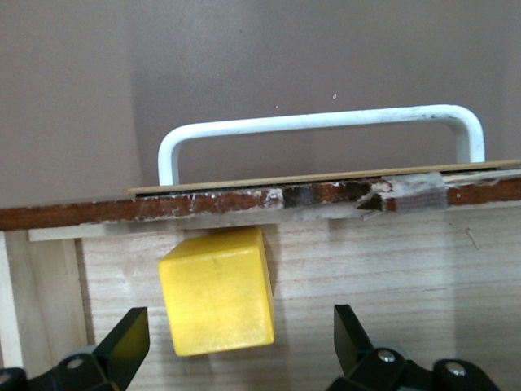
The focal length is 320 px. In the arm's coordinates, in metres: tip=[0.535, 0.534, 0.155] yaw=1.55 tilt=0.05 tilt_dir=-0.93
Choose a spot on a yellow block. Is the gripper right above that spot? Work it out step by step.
Yellow block: pixel (214, 276)
Spot straight below the gripper: (241, 311)
Error right in the image ≈ -0.011 m
Error up in the image ≈ 0.026 m
Image right, in the arm's axes = (cos(yaw), sin(yaw)) = (cos(1.55), sin(1.55)) = (0.021, 1.000)
Image up, in the arm's axes = (-sin(yaw), cos(yaw)) = (-1.000, 0.021)
Move = error right * image right + error up * image up = -0.011 * (0.021, 1.000) + 0.026 * (-1.000, 0.021) = (-0.026, -0.010) m
Goal = tip + move = (0.535, 0.534) + (-0.026, -0.010) = (0.509, 0.524) m
Length of the move = sqrt((-0.026)^2 + (-0.010)^2) = 0.028 m
Lined up (within 0.02 m)? 0.028 >= 0.02, so no
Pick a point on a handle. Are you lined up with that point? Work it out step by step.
Handle: pixel (457, 117)
Spot straight below the gripper: (241, 311)
Error right in the image ≈ 0.110 m
Error up in the image ≈ 0.097 m
Image right, in the arm's axes = (cos(yaw), sin(yaw)) = (cos(1.55), sin(1.55)) = (0.021, 1.000)
Image up, in the arm's axes = (-sin(yaw), cos(yaw)) = (-1.000, 0.021)
Move = error right * image right + error up * image up = 0.110 * (0.021, 1.000) + 0.097 * (-1.000, 0.021) = (-0.095, 0.112) m
Goal = tip + move = (0.535, 0.534) + (-0.095, 0.112) = (0.440, 0.646) m
Length of the move = sqrt((-0.095)^2 + 0.112^2) = 0.147 m
Lined up (within 0.02 m)? 0.147 >= 0.02, so no
